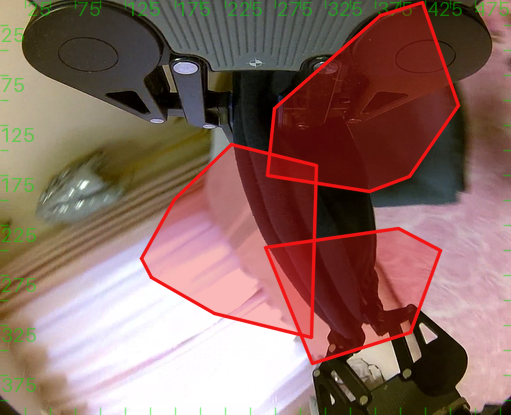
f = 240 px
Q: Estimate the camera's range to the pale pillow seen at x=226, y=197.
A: ~96.3 cm
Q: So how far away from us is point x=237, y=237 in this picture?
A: ~108.3 cm
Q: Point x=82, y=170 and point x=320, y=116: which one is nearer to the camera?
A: Point x=320, y=116
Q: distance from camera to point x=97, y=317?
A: ~124.4 cm
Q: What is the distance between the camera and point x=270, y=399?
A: ~135.8 cm
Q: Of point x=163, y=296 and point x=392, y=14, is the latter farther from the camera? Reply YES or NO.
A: NO
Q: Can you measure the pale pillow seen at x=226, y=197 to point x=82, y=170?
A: ~95.7 cm
